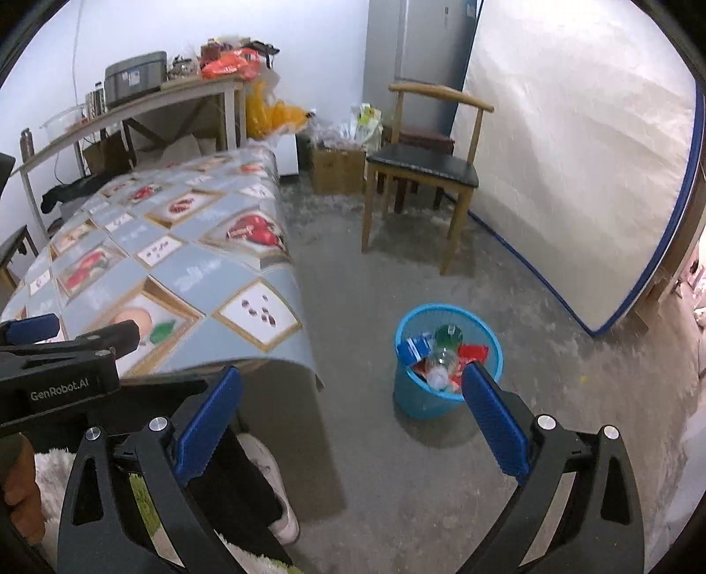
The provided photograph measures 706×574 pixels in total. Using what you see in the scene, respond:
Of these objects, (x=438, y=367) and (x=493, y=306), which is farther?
(x=493, y=306)

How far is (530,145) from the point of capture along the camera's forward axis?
39.08 inches

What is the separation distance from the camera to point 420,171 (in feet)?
2.733

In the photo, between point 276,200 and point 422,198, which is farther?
point 422,198

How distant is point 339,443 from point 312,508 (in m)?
0.179

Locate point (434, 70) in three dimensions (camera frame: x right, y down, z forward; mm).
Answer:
(557, -1448, 1278)

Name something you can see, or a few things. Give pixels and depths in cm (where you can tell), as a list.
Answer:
- cardboard box [338, 170]: 147.1 cm
- green bottle [448, 337]: 59.3 cm
- wooden chair [424, 172]: 83.0 cm
- blue carton [413, 349]: 48.7 cm
- leaning mattress [574, 155]
- blue mesh trash basket [494, 351]

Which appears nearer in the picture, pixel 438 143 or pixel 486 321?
pixel 486 321

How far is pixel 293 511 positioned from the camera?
0.445 metres

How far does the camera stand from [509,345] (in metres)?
0.820

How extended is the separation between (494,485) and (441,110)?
2.005 meters

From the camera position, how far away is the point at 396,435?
1.970 ft

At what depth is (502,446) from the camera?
69mm

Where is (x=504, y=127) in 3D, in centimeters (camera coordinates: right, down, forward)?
(84.5, -89.6, 110.8)

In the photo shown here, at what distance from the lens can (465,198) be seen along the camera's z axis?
83.2 cm

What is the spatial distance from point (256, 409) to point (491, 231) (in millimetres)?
1454

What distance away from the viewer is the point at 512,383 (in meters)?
0.708

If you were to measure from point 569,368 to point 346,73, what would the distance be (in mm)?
2401
